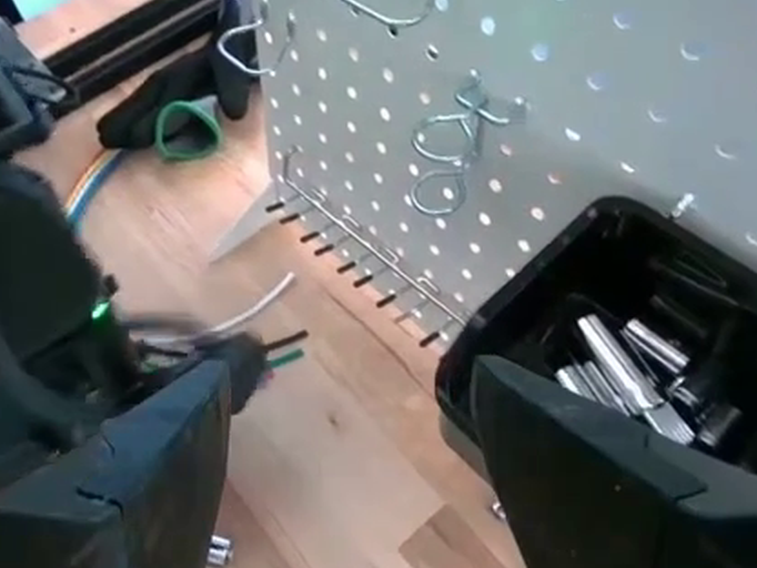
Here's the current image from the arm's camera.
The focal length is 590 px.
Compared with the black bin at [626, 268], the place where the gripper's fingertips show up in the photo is lower.
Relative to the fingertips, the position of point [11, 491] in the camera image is lower.
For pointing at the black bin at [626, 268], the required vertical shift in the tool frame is down.
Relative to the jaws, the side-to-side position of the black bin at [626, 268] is 12.5 centimeters right.
